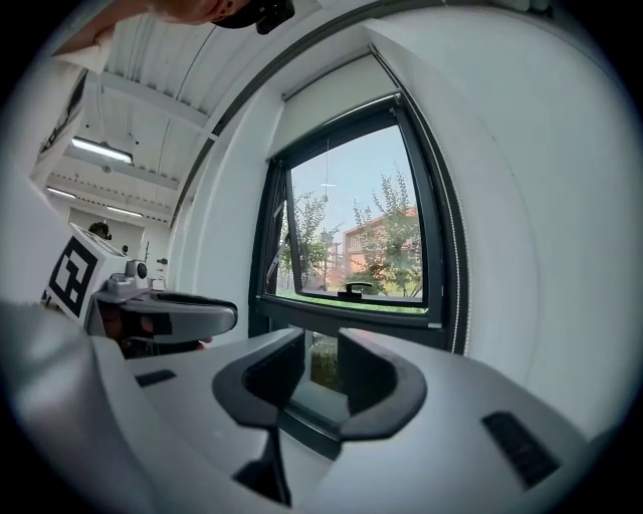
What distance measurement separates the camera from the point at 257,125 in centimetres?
68.7

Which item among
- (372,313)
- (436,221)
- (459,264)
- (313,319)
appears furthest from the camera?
(313,319)

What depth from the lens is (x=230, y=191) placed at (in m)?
0.586

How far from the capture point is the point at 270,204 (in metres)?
0.738

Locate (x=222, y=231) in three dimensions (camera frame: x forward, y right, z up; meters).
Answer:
(0.558, -0.413, 0.093)

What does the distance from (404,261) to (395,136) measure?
53.5 cm

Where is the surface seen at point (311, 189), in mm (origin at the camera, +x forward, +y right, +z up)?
(771, -56, 345)

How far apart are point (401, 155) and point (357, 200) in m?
0.268

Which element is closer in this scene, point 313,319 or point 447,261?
point 447,261

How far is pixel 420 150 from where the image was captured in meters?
0.357

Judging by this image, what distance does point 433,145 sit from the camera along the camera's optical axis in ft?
0.996

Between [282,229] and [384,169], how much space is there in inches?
23.01

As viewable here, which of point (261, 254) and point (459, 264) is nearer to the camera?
point (459, 264)

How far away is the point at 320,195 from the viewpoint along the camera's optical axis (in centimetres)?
74.1

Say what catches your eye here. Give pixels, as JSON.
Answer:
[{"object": "bead chain", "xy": [458, 287]}]

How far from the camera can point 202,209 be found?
117.8cm

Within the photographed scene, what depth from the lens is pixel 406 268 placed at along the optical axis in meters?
0.540

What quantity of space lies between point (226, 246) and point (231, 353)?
0.632 m
